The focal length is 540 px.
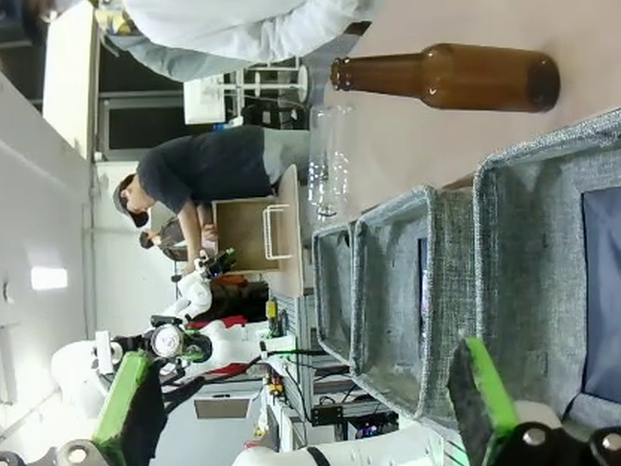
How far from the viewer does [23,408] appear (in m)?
3.144

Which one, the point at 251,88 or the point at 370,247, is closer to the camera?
the point at 370,247

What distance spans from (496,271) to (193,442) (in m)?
4.075

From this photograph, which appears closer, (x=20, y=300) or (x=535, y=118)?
(x=535, y=118)

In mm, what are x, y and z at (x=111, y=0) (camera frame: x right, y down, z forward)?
(-542, -632, 1317)

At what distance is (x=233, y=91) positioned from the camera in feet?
15.810

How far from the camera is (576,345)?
0.395 metres

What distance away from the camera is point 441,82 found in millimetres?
403

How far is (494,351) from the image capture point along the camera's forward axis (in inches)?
16.12

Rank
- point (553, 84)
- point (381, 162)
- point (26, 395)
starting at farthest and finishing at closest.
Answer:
point (26, 395) → point (381, 162) → point (553, 84)

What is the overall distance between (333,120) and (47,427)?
360.4 cm

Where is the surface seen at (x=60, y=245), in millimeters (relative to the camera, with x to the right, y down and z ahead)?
(-2155, 123, 4341)

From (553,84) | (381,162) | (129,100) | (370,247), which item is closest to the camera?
(553,84)

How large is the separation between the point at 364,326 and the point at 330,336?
0.314 meters

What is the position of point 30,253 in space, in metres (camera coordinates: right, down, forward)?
(-2.064, 0.164, 3.639)

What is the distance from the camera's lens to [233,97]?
482.4 centimetres

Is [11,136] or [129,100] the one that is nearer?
[11,136]

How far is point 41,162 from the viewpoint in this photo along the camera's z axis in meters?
4.005

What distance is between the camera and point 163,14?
85.4 centimetres

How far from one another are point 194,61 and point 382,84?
3.941 feet

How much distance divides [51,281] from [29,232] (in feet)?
1.887

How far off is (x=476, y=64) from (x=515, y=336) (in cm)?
22.1

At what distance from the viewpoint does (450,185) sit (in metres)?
0.628
